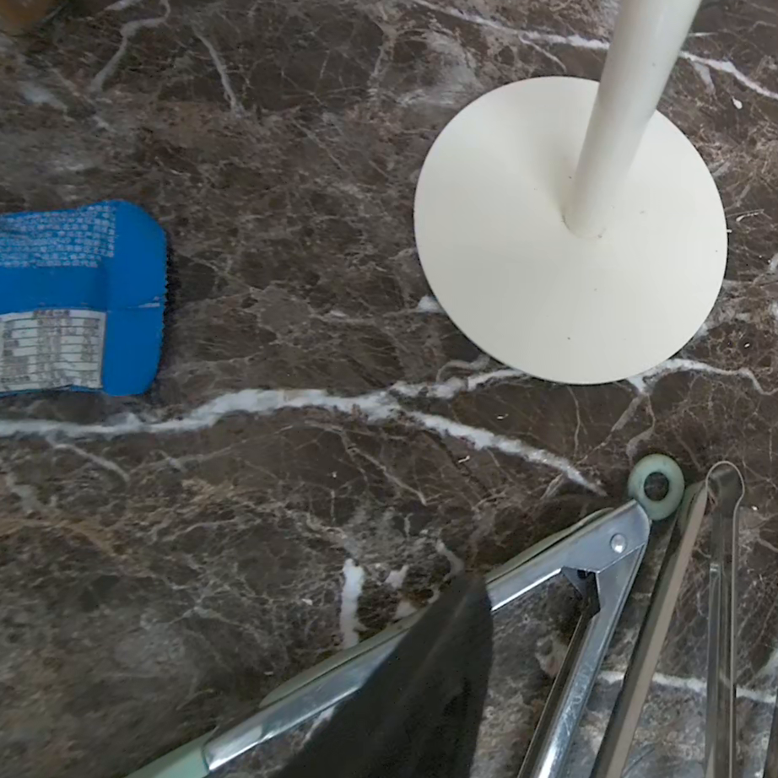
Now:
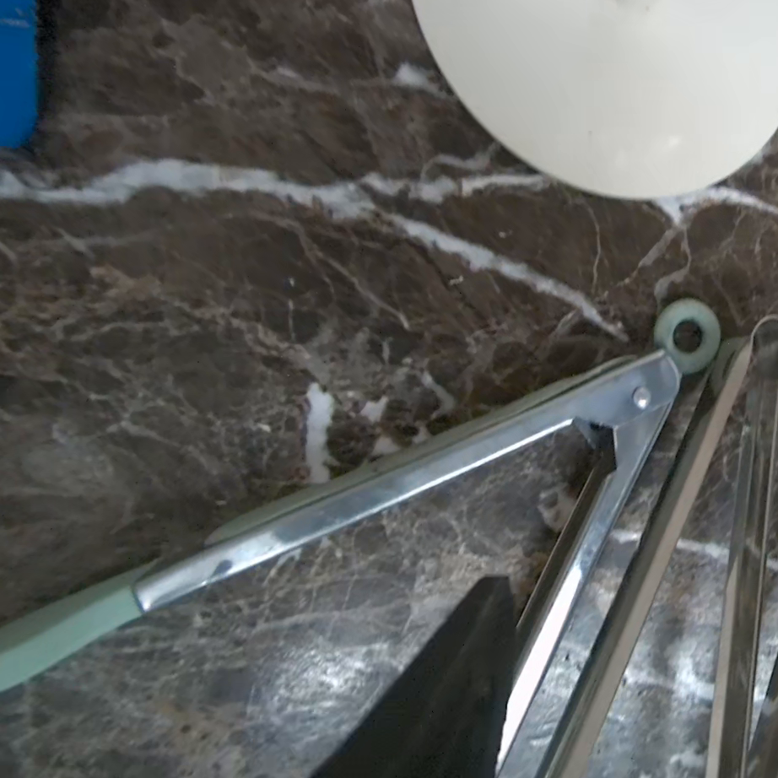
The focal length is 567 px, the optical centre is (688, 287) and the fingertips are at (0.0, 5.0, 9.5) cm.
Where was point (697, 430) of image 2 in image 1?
[667, 568]
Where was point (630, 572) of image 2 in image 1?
[616, 708]
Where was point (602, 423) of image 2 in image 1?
[586, 569]
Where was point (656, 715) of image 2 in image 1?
out of view
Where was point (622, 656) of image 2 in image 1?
out of view
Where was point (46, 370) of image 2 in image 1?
[141, 567]
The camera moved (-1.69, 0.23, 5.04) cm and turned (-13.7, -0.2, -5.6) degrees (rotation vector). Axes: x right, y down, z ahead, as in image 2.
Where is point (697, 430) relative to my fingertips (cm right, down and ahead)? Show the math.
In image 1: (667, 568)
Lens distortion: small
With the camera's turn undone = (667, 568) rotated by (13.7, 0.2, 5.6) degrees = (652, 412)
Shift in x = 652 - 697 = -45 px
Pixels from centre = 652 - 688 = -36 px
Depth = (focal length * move right - pixels from centre * move ahead) / shift = (567 * (-1.69) - (-36) * 5.04) / (-45) = (-958.23 - (-181.44)) / (-45) = -776.79 / (-45) = 17.3 cm
Right of the camera ≈ 0.3 cm
Down from the camera ≈ 4.1 cm
Offset = (right, down, depth) - fingertips = (0.3, 4.1, 17.3) - (0.0, 5.0, 9.5) = (0.3, -0.9, 7.8) cm
Between the fingers? no
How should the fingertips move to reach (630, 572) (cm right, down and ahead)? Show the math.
In image 1: (616, 708)
Lens distortion: small, but non-square pixels can throw off triangulation
Depth ≈ 17.1 cm
Right of the camera ≈ -1.7 cm
Down from the camera ≈ 8.0 cm
Offset = (right, down, depth) - fingertips = (-1.7, 8.0, 17.1) - (0.0, 5.0, 9.5) = (-1.7, 3.0, 7.6) cm
Between the fingers? no
